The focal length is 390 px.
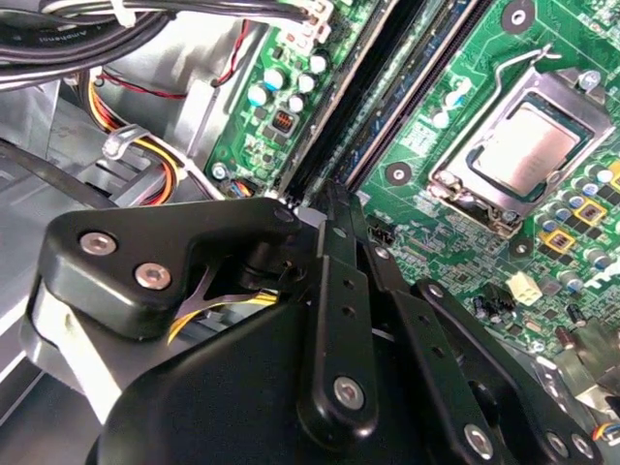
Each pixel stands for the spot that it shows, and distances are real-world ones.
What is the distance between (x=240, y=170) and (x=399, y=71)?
0.085 m

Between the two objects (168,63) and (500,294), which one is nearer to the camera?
(168,63)

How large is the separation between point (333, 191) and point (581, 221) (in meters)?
0.121

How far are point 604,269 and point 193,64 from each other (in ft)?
0.744

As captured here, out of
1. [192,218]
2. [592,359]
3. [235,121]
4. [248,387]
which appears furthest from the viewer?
[592,359]

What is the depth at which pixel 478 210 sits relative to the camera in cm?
18.3

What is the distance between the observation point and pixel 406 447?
0.224 ft

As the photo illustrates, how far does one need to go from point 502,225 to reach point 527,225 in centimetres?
1.3

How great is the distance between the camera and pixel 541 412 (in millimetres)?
87

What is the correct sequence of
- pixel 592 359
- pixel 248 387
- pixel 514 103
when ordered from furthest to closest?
pixel 592 359 > pixel 514 103 > pixel 248 387

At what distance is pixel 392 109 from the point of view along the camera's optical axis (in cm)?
16.0

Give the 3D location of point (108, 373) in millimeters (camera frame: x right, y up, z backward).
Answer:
(-34, -25, -65)

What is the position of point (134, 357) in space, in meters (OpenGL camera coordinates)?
(-0.032, -0.024, -0.070)

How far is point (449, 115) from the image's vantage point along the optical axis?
0.164 m

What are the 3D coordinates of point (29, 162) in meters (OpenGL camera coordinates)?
(-0.089, 0.021, -0.121)

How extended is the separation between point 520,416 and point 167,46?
19.2 centimetres

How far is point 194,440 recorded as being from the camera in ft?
0.175

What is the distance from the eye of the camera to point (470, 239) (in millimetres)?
194

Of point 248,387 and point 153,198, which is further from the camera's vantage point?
point 153,198

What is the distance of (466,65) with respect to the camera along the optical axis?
15.3 centimetres

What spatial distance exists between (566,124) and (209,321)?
224 millimetres

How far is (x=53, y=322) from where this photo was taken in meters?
0.076

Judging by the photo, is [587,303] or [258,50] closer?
[258,50]
